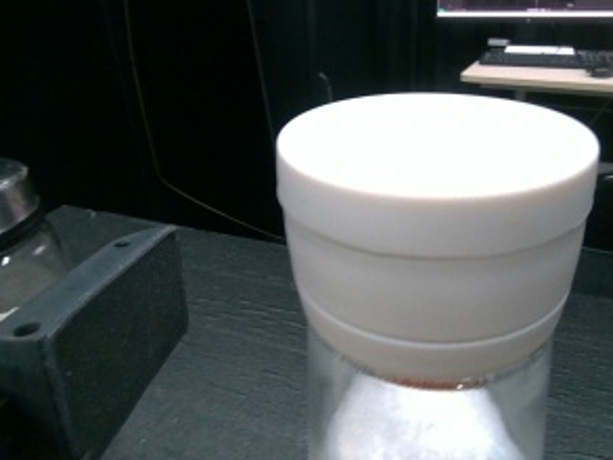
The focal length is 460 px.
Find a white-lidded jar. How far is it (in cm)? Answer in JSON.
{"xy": [438, 182], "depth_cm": 6.5}
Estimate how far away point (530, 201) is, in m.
0.07
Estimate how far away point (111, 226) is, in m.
0.35
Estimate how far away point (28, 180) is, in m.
0.16
